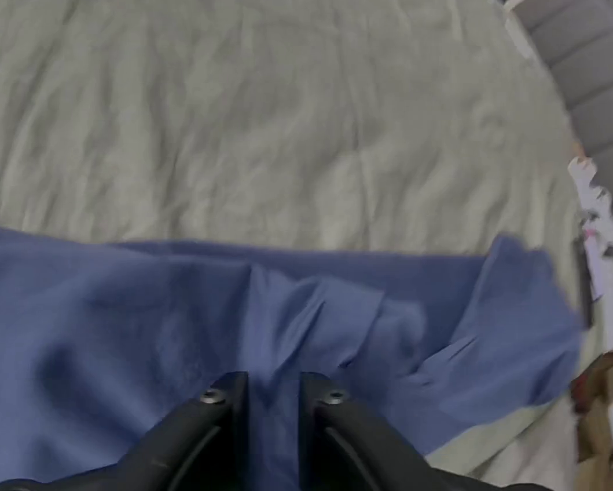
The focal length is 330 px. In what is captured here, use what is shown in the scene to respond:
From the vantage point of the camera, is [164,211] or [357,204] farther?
[357,204]

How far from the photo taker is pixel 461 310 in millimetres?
206

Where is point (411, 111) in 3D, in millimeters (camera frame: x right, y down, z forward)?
(96, -118, 271)

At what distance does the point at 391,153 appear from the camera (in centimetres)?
23.8

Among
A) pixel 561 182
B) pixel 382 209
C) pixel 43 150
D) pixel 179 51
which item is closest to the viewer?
pixel 43 150

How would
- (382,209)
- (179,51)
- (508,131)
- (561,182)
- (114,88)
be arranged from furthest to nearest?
1. (561,182)
2. (508,131)
3. (382,209)
4. (179,51)
5. (114,88)

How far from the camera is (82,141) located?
0.128 meters

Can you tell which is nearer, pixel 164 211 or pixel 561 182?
pixel 164 211

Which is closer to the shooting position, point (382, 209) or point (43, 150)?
point (43, 150)

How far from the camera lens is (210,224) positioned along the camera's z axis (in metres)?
0.157

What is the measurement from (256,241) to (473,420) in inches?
6.85

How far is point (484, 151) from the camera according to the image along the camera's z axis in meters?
0.332

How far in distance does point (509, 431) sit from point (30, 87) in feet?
1.481

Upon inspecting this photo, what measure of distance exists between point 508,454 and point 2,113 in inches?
18.25

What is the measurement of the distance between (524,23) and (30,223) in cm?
136.1

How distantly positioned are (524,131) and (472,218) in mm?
303

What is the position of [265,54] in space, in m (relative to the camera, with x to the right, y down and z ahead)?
(-0.025, -0.130, 0.199)

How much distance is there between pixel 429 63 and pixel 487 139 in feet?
0.367

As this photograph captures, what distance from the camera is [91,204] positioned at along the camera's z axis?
0.414 feet

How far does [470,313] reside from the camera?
8.18 inches

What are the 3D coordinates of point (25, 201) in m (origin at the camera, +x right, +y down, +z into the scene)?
(-0.124, -0.019, 0.109)

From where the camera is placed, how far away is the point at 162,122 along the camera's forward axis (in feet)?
0.497

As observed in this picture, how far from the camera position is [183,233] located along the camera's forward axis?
14.8 cm
